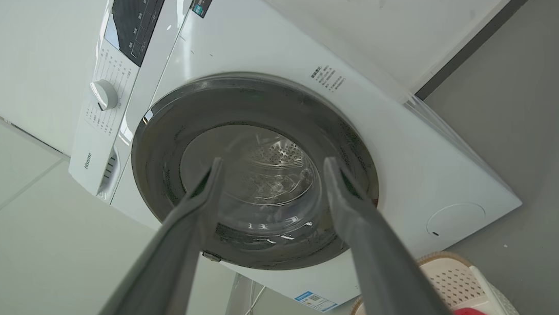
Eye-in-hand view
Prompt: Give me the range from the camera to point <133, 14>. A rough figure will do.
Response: It's 0.39 m away.

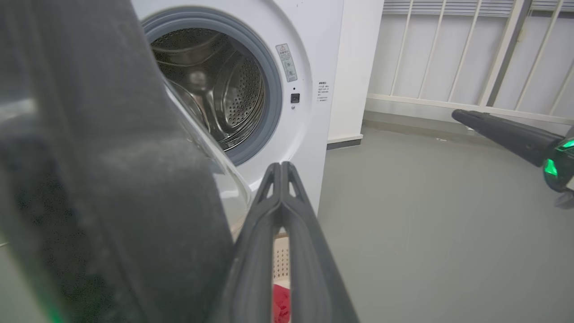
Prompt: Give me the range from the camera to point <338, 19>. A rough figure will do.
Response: It's 0.45 m away.

